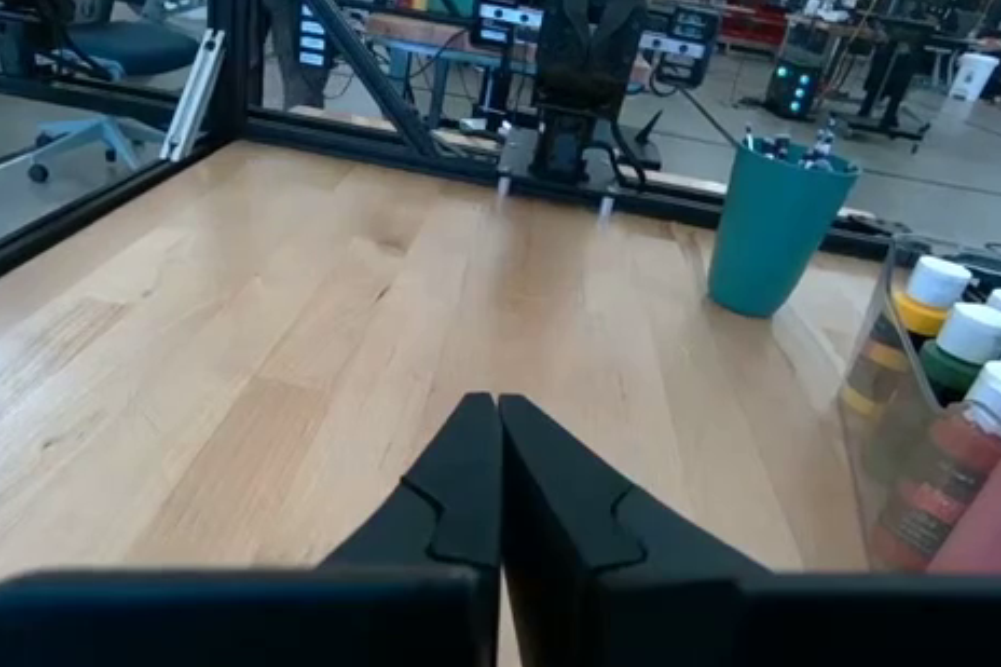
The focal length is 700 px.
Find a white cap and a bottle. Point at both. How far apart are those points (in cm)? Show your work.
White cap: pixel (978, 331), depth ~ 33.7 cm
Bottle: pixel (971, 437), depth ~ 28.5 cm
Offset across the image ~ 6.0 cm
Depth offset = 33.7 - 28.5 = 5.2 cm
Straight-line distance = sqrt(offset across the image**2 + depth offset**2) = sqrt(6.0**2 + 5.2**2) = 7.9 cm
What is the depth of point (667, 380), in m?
0.445
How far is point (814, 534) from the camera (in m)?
0.336
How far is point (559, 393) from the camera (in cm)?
41.2
